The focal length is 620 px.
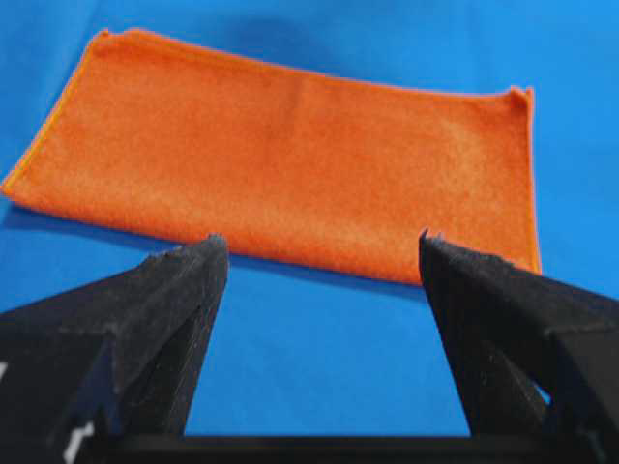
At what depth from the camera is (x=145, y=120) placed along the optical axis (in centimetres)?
38.4

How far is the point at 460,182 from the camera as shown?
36.8cm

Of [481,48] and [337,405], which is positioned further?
[481,48]

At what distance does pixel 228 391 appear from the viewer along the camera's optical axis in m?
0.299

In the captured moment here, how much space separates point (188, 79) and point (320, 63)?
0.302ft

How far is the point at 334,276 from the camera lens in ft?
1.106

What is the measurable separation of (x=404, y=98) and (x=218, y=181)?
138 millimetres

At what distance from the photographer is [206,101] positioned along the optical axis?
396 millimetres

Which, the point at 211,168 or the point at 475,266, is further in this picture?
the point at 211,168

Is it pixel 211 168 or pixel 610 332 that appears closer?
pixel 610 332

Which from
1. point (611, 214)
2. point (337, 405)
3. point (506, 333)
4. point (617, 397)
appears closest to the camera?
point (617, 397)

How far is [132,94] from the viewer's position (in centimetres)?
39.5

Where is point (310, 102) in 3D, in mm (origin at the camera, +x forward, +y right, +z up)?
(399, 8, 81)

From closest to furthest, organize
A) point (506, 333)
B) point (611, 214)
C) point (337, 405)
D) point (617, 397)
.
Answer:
1. point (617, 397)
2. point (506, 333)
3. point (337, 405)
4. point (611, 214)

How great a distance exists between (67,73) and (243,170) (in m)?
0.144

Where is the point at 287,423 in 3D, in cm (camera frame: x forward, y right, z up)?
(29.3, -0.5, -9.3)

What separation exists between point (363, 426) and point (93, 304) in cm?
22.8

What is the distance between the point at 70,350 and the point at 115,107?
33.5cm

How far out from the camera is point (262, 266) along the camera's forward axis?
338mm

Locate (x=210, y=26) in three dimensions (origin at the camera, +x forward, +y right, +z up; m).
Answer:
(0.439, -0.063, 0.144)

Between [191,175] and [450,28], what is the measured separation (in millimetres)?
233

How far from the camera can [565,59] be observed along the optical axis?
0.448 meters

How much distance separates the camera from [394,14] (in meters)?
0.461
